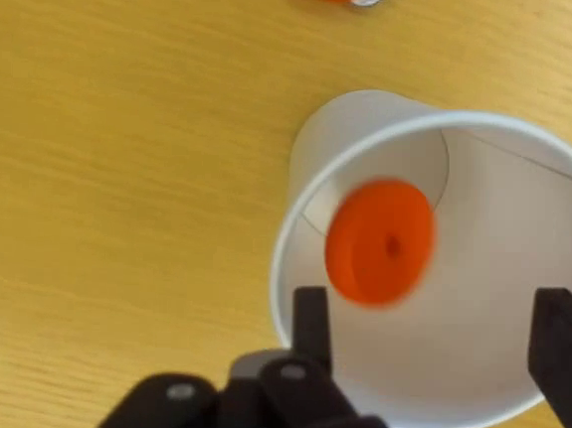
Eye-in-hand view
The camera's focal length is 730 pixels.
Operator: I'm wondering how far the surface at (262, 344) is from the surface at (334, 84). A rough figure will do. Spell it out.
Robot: eleven centimetres
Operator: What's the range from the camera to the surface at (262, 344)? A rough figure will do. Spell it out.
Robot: thirty centimetres
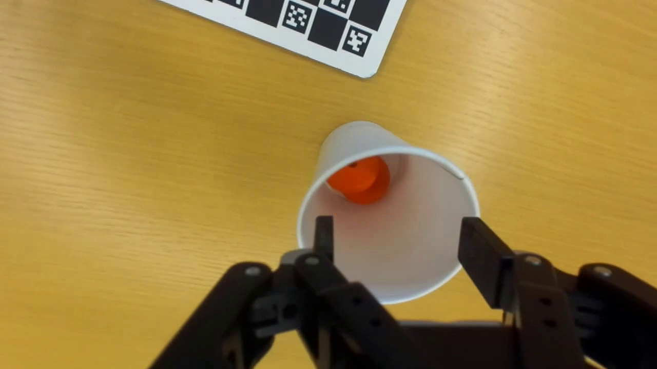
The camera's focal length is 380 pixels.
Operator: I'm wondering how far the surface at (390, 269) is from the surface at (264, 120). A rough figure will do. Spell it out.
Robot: thirteen centimetres
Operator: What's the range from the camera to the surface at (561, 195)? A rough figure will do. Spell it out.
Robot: thirty-one centimetres
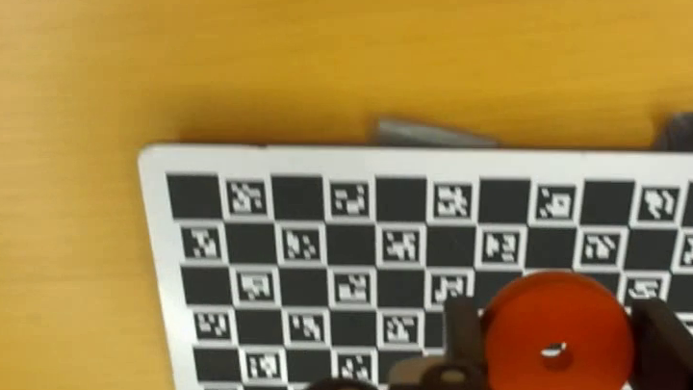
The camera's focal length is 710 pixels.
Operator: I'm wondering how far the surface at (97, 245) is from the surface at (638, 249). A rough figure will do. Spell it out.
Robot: twenty-three centimetres
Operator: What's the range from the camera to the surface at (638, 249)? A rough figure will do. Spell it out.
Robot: twenty-seven centimetres
